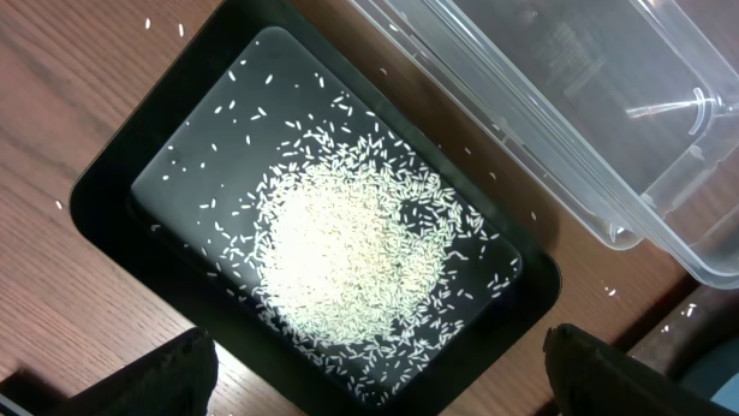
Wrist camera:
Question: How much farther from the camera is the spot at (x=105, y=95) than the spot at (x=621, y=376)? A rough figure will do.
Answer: around 20 cm

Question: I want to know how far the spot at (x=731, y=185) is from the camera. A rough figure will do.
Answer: around 27 cm

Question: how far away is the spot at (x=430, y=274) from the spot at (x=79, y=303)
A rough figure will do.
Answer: around 26 cm

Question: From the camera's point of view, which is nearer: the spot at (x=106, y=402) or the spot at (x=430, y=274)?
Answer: the spot at (x=106, y=402)

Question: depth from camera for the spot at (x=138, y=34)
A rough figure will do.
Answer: around 26 cm

